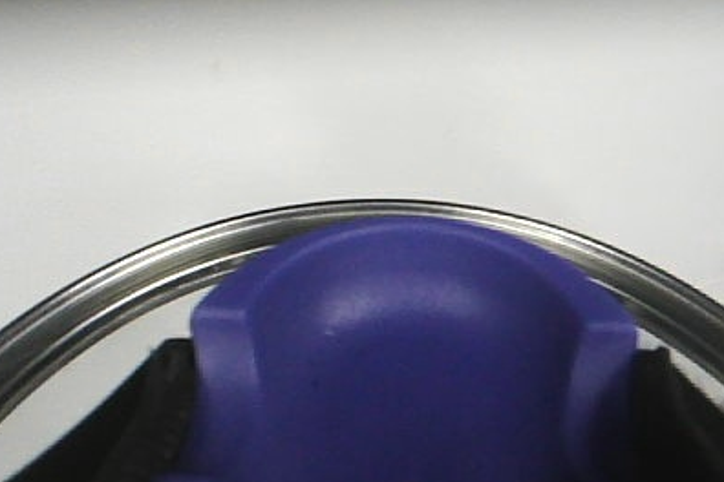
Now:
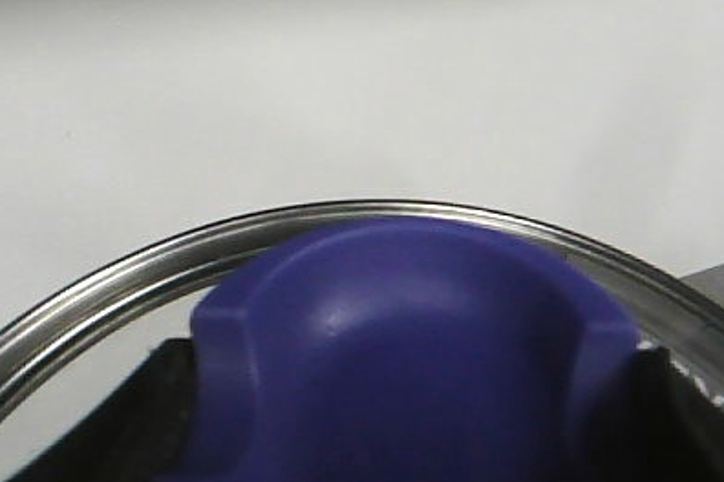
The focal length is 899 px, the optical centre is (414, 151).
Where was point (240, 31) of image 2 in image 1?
[618, 40]
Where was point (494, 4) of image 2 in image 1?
out of view
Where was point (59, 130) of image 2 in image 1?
[446, 125]
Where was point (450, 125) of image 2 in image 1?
out of view
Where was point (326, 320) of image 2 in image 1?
moved
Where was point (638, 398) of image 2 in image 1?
on the gripper
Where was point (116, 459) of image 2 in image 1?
on the gripper
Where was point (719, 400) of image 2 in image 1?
on the gripper
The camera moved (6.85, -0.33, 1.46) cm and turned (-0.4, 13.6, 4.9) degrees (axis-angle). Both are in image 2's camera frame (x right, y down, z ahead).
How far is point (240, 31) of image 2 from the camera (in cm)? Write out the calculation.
Same point in image 1: (618, 40)
Lens distortion: small
Without the rotation = (618, 40) rotated by (0.4, -13.6, -4.9) degrees = (391, 29)
Shift in x = 391 - 240 = 151 px
Pixels from centre = 391 - 414 = -23 px
Depth = (focal length · move right - pixels from centre · move ahead) / shift = (899 · 6.85 - (-23) · 1.46) / 151 = (6158.15 - (-33.58)) / 151 = 6191.73 / 151 = 41.0 cm
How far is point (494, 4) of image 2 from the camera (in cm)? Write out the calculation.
Same point in image 1: out of view, so can't triangulate
Depth ≈ 47.7 cm
